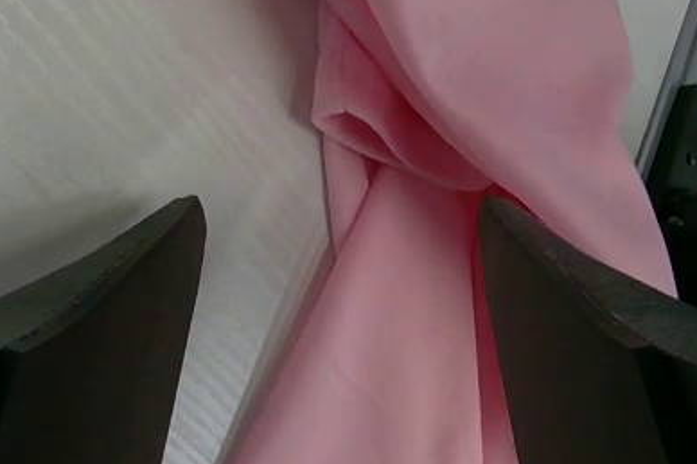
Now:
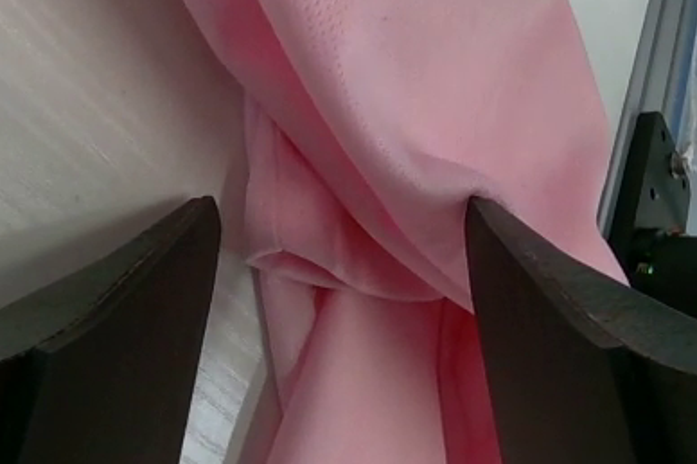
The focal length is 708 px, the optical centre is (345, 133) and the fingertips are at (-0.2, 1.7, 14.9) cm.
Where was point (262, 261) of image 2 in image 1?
[328, 123]
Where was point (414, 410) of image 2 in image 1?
[448, 295]
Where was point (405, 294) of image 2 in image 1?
[447, 181]
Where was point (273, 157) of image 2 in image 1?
[341, 45]
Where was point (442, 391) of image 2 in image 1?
[475, 278]
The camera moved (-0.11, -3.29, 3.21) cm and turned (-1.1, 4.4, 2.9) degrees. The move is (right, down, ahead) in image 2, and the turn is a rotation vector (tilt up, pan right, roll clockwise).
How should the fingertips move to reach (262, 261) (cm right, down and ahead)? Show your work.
Same point in image 1: (328, 123)
Lens distortion: small
Without the rotation = (328, 123) rotated by (1.1, -4.4, -2.9) degrees = (273, 112)
Disparity in y = 112 - 261 = -149 px
Pixels from centre = 112 - 133 = -21 px
Depth = (focal length * move down - pixels from centre * move ahead) / disparity = (708 * (-3.29) - (-21) * 3.21) / (-149) = (-2329.32 - (-67.41)) / (-149) = -2261.91 / (-149) = 15.2 cm
Right of the camera = (x - centre x) * depth / focal length = (262 - 345) * 15.2 / 708 = -1.8 cm
Down from the camera = (y - centre y) * depth / focal length = (261 - 133) * 15.2 / 708 = 2.7 cm
Offset = (right, down, depth) - fingertips = (-1.8, 2.7, 15.2) - (-0.2, 1.7, 14.9) = (-1.6, 1.0, 0.3) cm
Between the fingers? yes
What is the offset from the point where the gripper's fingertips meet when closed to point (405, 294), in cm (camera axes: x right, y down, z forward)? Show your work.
Same point in image 1: (447, 181)
Lens distortion: small
Without the rotation = (447, 181) rotated by (1.1, -4.4, -2.9) degrees = (394, 163)
Disparity in y = 163 - 294 = -131 px
Pixels from centre = 163 - 133 = 30 px
Depth = (focal length * move down - pixels from centre * move ahead) / disparity = (708 * (-3.29) - 30 * 3.21) / (-131) = (-2329.32 - 96.3) / (-131) = -2425.62 / (-131) = 18.5 cm
Right of the camera = (x - centre x) * depth / focal length = (405 - 345) * 18.5 / 708 = 1.6 cm
Down from the camera = (y - centre y) * depth / focal length = (294 - 133) * 18.5 / 708 = 4.2 cm
Offset = (right, down, depth) - fingertips = (1.6, 4.2, 18.5) - (-0.2, 1.7, 14.9) = (1.8, 2.5, 3.6) cm
Between the fingers? no
